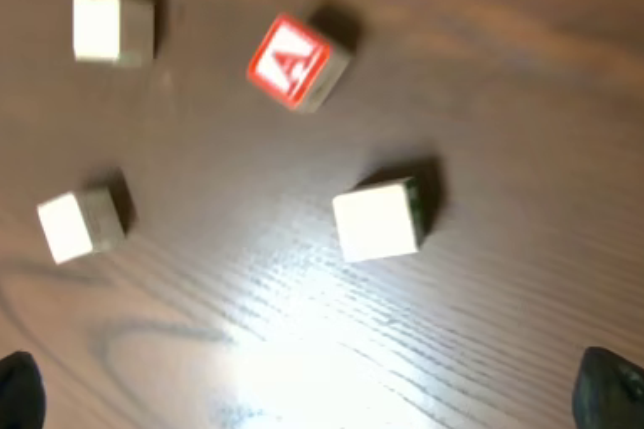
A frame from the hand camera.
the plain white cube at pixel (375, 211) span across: 35 millimetres
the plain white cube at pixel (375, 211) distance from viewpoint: 233 millimetres
